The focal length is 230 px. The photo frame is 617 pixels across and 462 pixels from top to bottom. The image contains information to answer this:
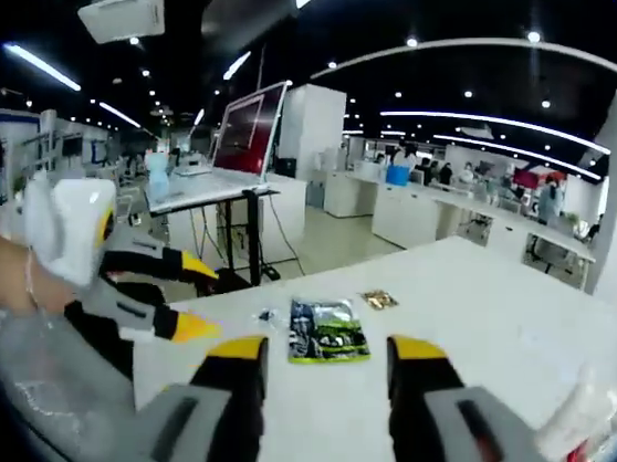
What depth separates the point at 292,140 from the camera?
437.0 cm

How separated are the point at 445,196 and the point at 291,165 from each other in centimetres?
290.6

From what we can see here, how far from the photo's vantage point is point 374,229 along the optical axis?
3043 millimetres

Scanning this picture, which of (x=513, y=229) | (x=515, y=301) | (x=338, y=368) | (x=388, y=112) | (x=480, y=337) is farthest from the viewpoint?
(x=388, y=112)

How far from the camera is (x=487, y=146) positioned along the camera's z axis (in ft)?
13.105

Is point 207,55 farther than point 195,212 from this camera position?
Yes

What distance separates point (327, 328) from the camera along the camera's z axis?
353 millimetres

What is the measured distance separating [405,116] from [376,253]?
4185mm

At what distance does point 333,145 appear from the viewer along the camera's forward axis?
173.02 inches

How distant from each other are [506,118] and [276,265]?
4.885 meters

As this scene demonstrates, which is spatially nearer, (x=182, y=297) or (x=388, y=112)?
(x=182, y=297)

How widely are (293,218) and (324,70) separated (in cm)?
319.2

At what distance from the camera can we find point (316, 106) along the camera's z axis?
4051mm

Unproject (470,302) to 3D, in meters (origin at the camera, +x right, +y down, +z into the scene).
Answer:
(0.374, 0.166, 0.424)

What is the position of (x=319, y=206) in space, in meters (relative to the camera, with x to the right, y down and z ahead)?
(0.191, -0.455, 4.218)

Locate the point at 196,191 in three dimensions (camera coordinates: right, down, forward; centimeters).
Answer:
(-23.5, -8.2, 43.9)

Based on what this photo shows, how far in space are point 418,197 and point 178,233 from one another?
244.8cm

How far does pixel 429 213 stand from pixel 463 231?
5.104 ft

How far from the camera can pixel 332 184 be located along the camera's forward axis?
3772 millimetres

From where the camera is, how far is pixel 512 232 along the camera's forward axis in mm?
1470

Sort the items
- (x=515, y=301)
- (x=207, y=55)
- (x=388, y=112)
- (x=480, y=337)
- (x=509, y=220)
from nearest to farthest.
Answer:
1. (x=480, y=337)
2. (x=515, y=301)
3. (x=509, y=220)
4. (x=207, y=55)
5. (x=388, y=112)

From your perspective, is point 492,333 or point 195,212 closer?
point 492,333

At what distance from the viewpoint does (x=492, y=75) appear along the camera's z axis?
1952 mm
